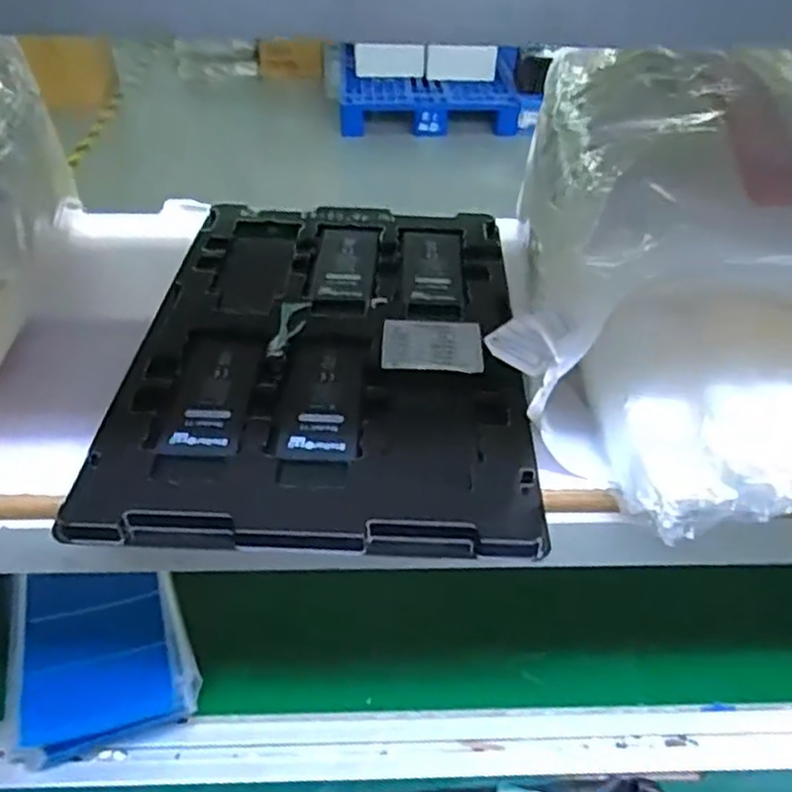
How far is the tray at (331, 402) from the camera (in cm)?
46.1
